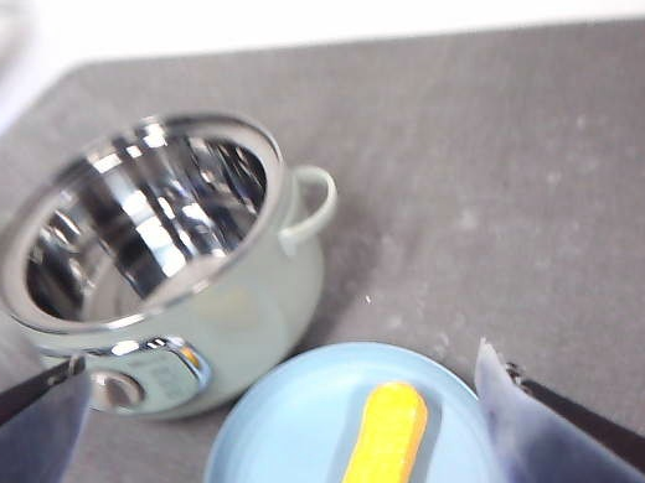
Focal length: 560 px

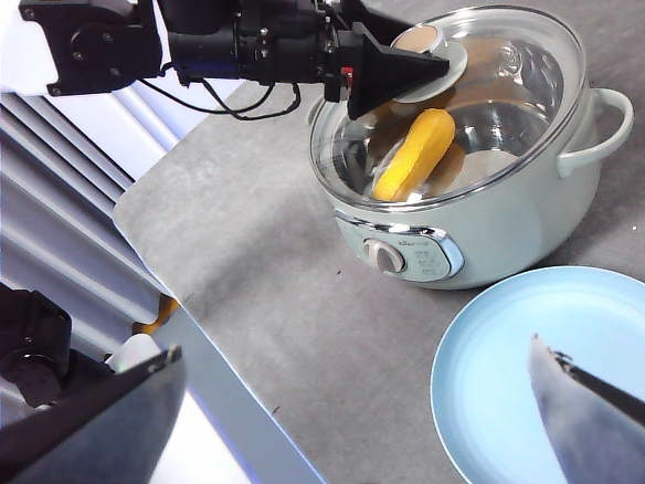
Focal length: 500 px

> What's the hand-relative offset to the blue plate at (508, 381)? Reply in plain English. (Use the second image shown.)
The displacement from the fingertips to the blue plate at (508, 381) in the end-effector frame is 11.8 cm to the right, 16.2 cm down and 22.5 cm forward.
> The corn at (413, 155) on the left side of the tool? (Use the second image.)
no
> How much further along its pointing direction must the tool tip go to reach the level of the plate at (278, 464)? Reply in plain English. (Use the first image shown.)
Along the gripper's pointing direction, the plate at (278, 464) lies ahead of the fingertips by 20.3 cm.
